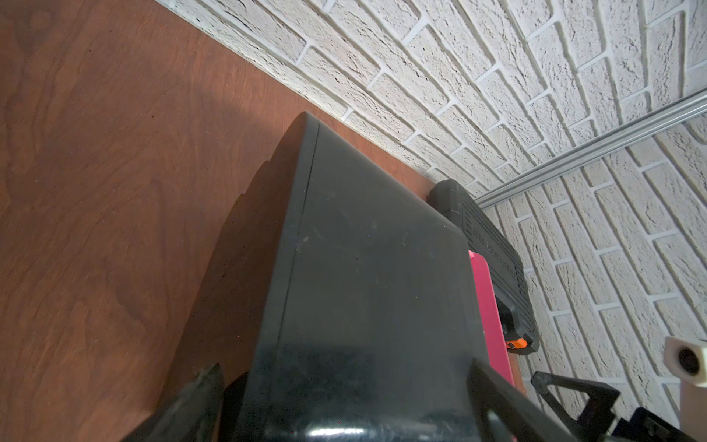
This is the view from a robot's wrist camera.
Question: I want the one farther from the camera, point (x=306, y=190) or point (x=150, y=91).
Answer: point (x=150, y=91)

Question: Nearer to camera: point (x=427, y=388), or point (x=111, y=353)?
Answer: point (x=427, y=388)

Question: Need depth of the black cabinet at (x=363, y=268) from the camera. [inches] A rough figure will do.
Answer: 5

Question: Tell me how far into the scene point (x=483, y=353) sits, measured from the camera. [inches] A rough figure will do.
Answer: 7

